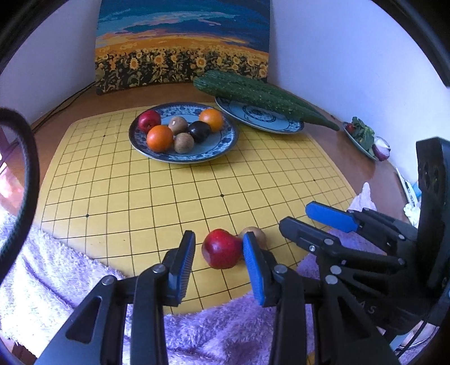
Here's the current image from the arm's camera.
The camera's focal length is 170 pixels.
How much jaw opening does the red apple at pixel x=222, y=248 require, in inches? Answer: My estimate is 1.2 in.
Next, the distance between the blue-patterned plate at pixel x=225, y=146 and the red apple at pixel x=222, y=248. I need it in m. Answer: I'd say 0.138 m.
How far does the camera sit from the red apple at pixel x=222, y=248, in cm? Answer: Roughly 11.4 cm from the viewpoint.
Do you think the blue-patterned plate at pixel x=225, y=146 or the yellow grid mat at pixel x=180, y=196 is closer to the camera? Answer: The yellow grid mat is nearer the lens.
